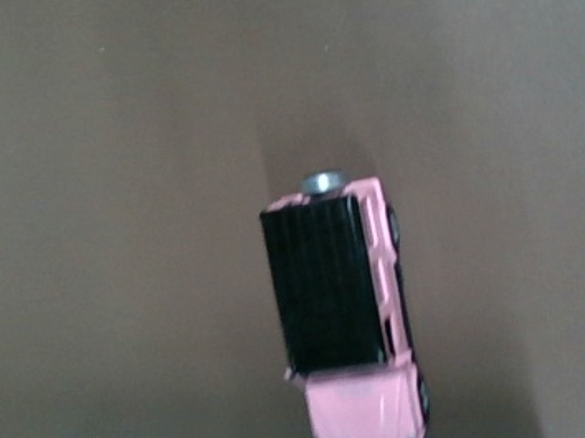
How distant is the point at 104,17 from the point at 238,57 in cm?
7.5

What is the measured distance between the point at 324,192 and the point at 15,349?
0.664 feet

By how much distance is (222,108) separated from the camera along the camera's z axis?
0.32 metres

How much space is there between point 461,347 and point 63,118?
0.762ft

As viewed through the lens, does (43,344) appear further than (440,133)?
Yes

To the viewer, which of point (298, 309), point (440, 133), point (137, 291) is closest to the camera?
point (298, 309)

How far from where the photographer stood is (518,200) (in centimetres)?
27.8

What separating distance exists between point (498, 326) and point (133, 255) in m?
0.18

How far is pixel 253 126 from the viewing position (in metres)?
0.31

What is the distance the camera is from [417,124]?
0.29 m

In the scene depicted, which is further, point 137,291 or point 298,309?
point 137,291

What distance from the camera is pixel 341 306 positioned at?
0.26m

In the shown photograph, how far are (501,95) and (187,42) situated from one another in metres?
0.15

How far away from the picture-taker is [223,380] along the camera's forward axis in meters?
0.32

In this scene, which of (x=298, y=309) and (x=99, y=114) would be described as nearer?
(x=298, y=309)

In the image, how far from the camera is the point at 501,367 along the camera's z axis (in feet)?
0.92

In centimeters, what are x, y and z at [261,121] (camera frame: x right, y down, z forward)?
(-1.4, -4.6, 31.2)

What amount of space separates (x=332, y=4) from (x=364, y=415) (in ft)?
0.61

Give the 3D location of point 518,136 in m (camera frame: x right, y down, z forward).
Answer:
(0.099, -0.036, 0.277)

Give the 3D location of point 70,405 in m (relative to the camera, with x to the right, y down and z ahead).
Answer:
(-0.120, 0.102, 0.347)

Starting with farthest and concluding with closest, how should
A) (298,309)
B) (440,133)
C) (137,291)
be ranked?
(137,291)
(440,133)
(298,309)

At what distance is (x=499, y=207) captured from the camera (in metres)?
0.28

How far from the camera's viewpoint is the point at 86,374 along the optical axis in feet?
1.13
